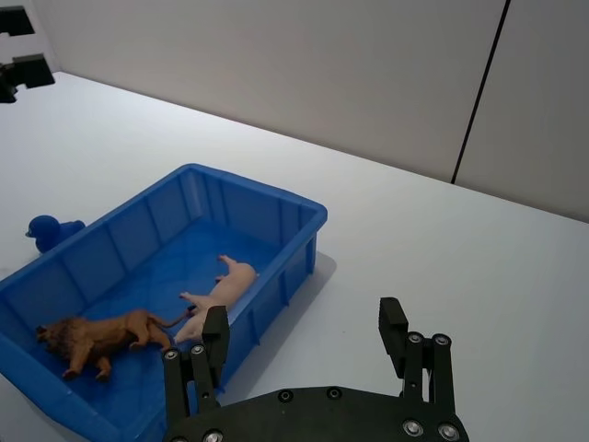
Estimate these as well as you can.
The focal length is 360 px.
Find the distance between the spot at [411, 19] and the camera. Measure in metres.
0.424 metres from the camera.

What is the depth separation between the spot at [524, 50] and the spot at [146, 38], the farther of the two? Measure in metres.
My estimate is 0.294 metres.

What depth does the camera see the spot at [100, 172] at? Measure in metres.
Roughly 0.537 metres.

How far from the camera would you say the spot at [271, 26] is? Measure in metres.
Approximately 0.533 metres.

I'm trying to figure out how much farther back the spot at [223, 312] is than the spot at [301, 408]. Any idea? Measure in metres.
That's about 0.060 metres.

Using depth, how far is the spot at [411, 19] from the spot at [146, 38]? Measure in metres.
Just about 0.494 metres.

